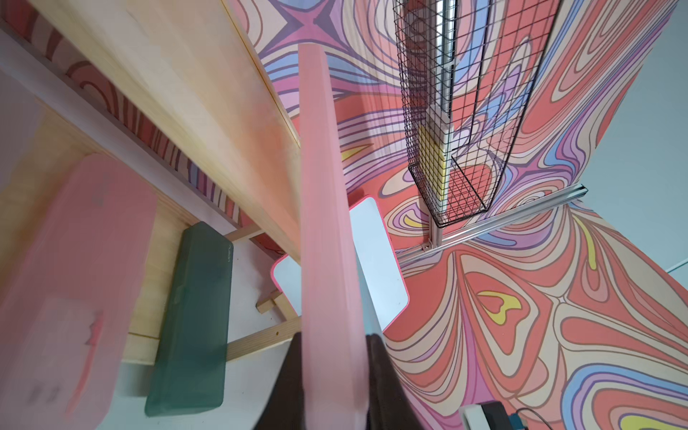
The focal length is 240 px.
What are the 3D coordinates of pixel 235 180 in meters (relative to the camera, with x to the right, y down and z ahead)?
(-0.047, -0.012, 0.103)

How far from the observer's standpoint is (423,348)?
67.9 cm

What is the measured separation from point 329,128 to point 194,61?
6.3cm

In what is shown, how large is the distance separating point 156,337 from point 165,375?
0.039m

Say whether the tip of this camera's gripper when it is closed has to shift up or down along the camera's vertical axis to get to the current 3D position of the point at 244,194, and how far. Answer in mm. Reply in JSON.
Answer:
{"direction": "up", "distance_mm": 57}

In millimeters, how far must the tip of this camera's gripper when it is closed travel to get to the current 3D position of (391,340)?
704

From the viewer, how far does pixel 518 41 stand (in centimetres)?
41.6

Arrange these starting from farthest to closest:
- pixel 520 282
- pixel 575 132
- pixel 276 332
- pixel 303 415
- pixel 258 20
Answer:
pixel 520 282
pixel 575 132
pixel 258 20
pixel 276 332
pixel 303 415

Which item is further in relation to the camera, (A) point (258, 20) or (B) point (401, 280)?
(B) point (401, 280)

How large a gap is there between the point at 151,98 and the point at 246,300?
1.422ft

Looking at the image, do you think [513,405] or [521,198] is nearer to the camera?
[513,405]

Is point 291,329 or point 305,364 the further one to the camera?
point 291,329

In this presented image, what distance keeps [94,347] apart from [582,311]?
919 mm

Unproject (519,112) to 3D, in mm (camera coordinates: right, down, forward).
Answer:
(382, -204, 529)

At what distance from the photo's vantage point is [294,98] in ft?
1.262

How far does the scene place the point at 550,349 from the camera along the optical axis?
23.45 inches

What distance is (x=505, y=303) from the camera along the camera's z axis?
676 millimetres

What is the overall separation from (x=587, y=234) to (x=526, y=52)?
22.79 inches

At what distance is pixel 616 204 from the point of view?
0.679 m

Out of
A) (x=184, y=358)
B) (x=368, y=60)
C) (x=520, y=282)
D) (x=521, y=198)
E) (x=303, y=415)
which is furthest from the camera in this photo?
(x=521, y=198)

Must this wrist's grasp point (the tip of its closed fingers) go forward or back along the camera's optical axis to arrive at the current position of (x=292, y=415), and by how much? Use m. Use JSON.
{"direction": "back", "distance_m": 0.036}

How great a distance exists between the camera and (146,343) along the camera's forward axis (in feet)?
0.747

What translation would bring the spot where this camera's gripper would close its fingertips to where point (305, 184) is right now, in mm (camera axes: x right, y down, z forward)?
(-18, -61, 9)

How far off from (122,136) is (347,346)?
1.300 ft

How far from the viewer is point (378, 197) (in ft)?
1.993

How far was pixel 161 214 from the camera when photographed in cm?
29.6

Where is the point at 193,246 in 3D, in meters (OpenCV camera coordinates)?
(-0.191, 0.041, 0.301)
